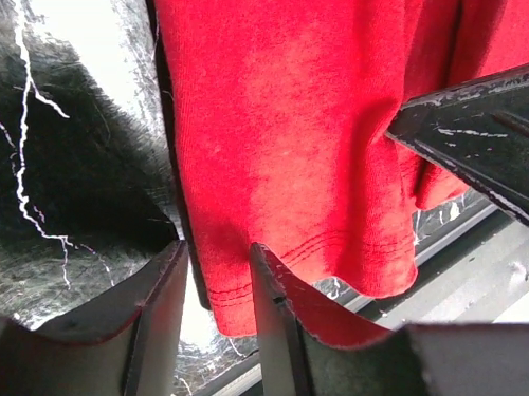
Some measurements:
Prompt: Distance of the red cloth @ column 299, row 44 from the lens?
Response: 13.5 cm

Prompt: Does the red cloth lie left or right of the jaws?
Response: Right

